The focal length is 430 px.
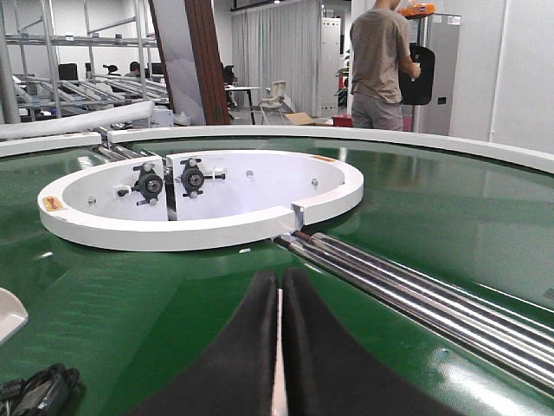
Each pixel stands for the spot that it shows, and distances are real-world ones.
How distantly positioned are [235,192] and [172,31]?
1.329 m

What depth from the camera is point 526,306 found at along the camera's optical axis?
1.590ft

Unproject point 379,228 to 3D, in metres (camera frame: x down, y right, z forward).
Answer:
(0.061, 0.175, 0.725)

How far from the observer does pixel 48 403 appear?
32.3cm

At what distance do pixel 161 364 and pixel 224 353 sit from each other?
0.356m

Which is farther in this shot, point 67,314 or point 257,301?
point 67,314

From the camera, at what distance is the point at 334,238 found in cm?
68.4

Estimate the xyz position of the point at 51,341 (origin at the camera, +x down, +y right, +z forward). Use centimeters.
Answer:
(14.9, -22.4, 42.9)

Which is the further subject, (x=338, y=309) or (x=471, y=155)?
(x=471, y=155)

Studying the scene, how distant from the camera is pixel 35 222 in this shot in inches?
29.75

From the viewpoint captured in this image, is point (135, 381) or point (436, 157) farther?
point (436, 157)

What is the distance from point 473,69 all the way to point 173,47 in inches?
97.60

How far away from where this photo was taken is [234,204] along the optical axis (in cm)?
117.9

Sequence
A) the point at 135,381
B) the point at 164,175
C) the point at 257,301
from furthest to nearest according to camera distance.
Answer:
1. the point at 164,175
2. the point at 135,381
3. the point at 257,301

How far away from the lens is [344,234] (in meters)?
0.703

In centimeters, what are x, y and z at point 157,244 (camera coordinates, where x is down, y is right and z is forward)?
(7.5, -17.0, 61.6)

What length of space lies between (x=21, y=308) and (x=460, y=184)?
0.885m

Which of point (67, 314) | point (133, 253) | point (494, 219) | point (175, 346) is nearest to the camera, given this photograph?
point (175, 346)

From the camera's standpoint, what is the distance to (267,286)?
0.341 feet

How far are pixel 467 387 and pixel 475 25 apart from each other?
3.676 m

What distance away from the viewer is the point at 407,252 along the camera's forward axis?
0.629 meters

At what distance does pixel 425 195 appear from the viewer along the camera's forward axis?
0.903 metres

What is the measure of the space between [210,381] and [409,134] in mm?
1528
